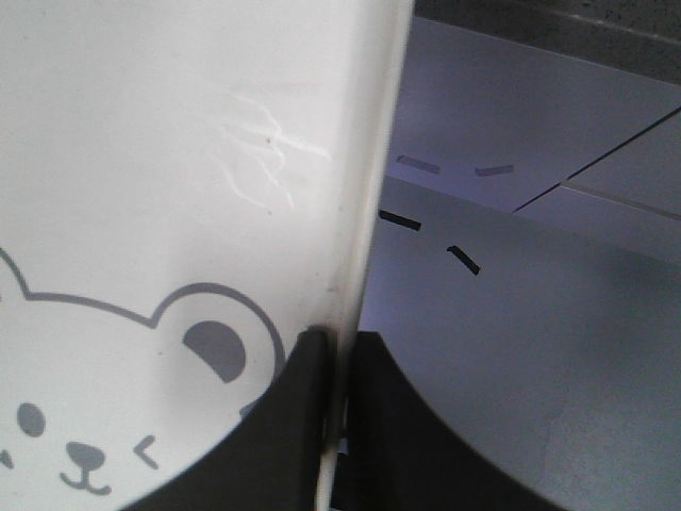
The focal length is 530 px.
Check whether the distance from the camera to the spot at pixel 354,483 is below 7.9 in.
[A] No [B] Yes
B
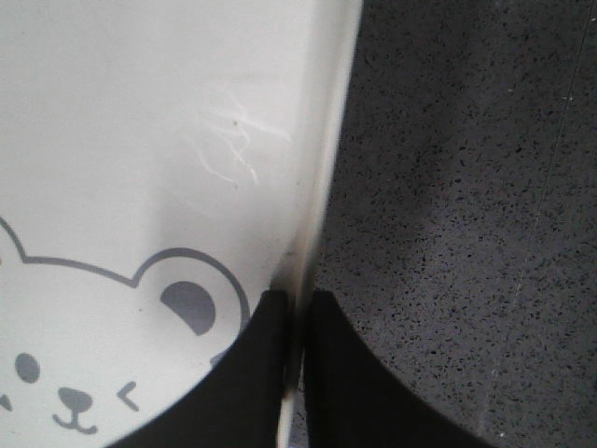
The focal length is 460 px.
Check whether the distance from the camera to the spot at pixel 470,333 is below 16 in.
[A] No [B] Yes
B
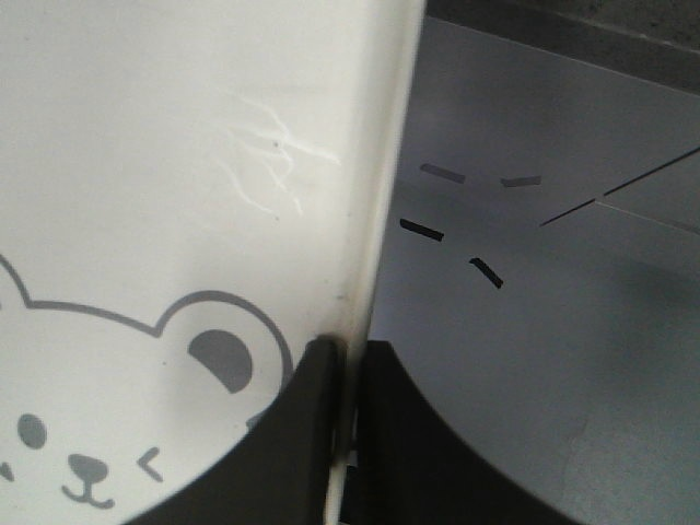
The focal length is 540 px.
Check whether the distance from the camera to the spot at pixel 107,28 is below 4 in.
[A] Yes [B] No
B
